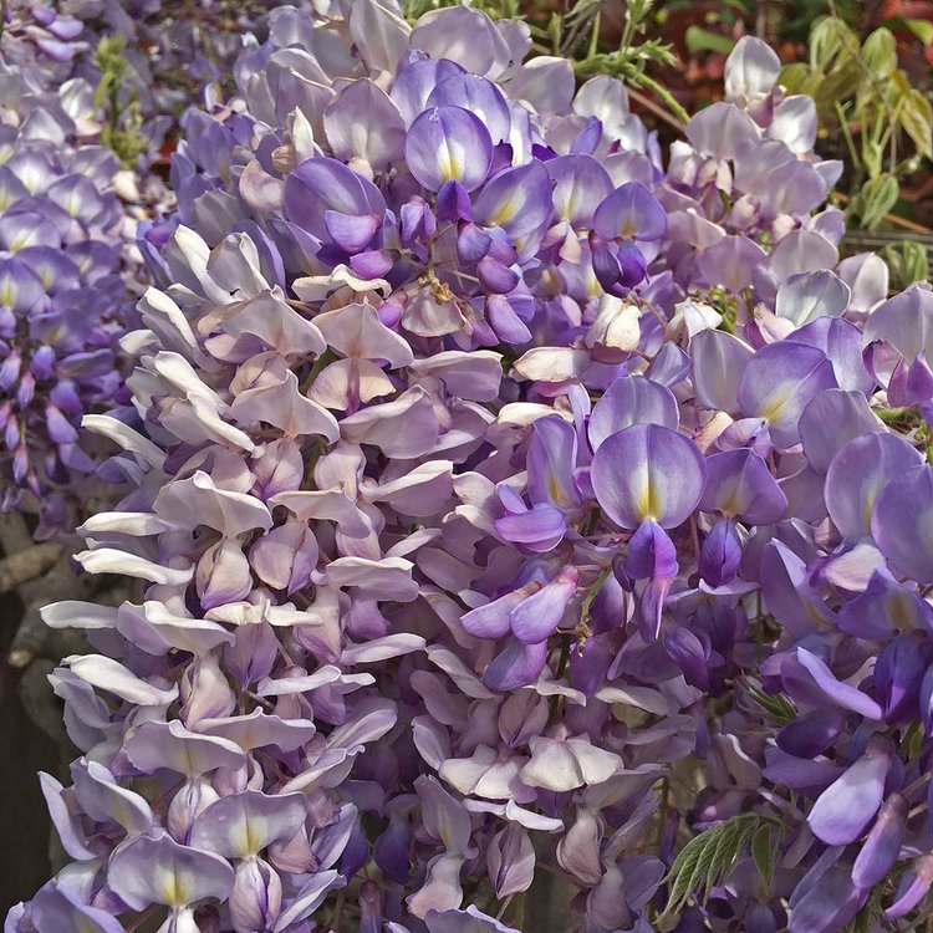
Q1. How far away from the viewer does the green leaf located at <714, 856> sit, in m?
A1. Roughly 0.354 m

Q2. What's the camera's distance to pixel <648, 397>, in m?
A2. Roughly 0.356 m

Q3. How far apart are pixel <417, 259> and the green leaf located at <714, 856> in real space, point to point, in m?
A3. Roughly 0.143 m

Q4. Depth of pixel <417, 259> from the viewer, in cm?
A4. Roughly 39.7 cm

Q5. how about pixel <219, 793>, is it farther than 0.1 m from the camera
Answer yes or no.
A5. Yes

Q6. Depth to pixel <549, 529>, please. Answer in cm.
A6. Roughly 35.1 cm

